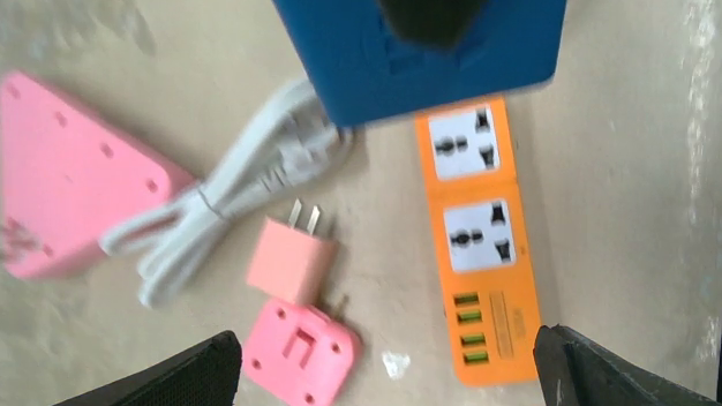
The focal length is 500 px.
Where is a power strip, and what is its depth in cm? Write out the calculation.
Location: (464, 130)
Edges: (436, 251), (526, 236)
Size in pixels = √((526 − 436)² + (251 − 236)²) = 91 px
Real size ≈ 4.7 cm
Depth = focal length × real size / size in pixels = 500 × 4.7 / 91 = 25.8 cm
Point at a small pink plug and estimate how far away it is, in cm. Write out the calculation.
Location: (301, 346)
Edges: (252, 329), (344, 380)
Size in pixels = √((344 − 252)² + (380 − 329)²) = 105 px
Real size ≈ 6.5 cm
Depth = focal length × real size / size in pixels = 500 × 6.5 / 105 = 31.0 cm
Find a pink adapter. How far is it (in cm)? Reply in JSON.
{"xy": [83, 177], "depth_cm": 30.8}
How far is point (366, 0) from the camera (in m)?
0.092
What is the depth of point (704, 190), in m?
0.266
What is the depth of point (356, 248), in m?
0.305
